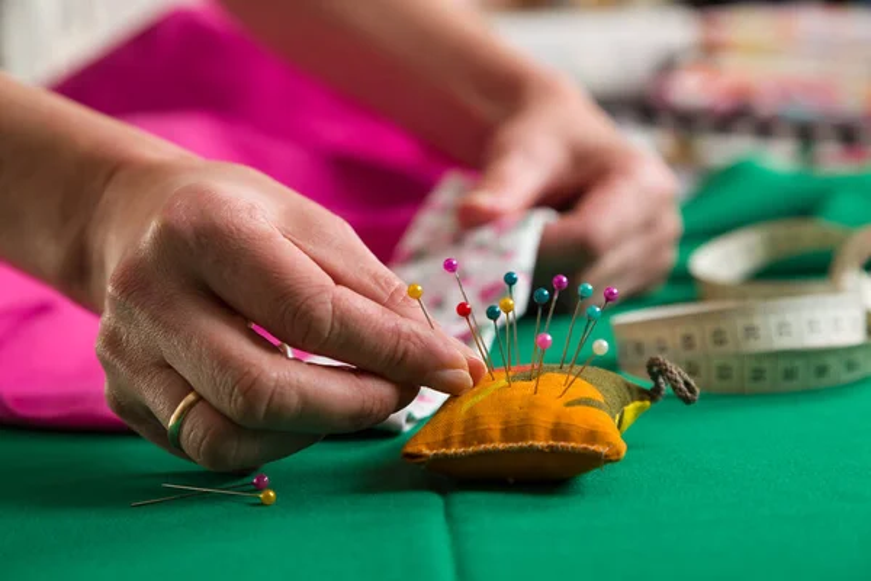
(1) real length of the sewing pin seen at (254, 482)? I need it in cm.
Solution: 4.7 centimetres
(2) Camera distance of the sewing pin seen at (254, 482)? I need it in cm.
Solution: 60.9 centimetres
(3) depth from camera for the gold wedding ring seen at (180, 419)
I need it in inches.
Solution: 23.3 inches
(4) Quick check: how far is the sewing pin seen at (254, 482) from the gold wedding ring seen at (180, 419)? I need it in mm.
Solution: 37 millimetres
